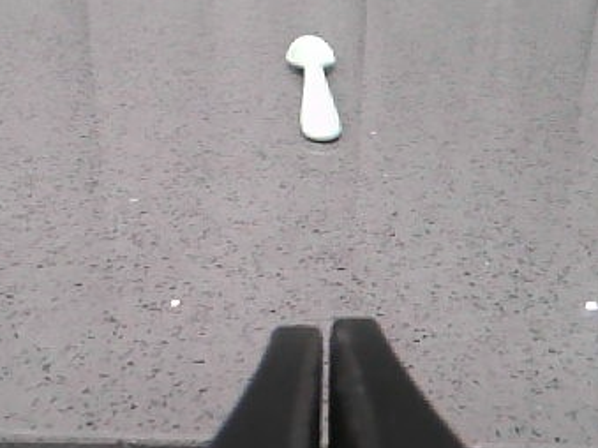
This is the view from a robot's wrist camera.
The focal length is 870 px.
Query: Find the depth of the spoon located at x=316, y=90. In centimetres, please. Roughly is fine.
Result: 52 cm.
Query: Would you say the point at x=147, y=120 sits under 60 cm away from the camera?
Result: Yes.
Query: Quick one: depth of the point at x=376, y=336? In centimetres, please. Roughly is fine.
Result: 12 cm.
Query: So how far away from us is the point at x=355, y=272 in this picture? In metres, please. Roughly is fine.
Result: 0.36 m.
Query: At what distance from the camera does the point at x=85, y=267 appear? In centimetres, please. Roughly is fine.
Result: 36 cm.
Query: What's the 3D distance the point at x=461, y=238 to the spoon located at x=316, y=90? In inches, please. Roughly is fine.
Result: 7 in.
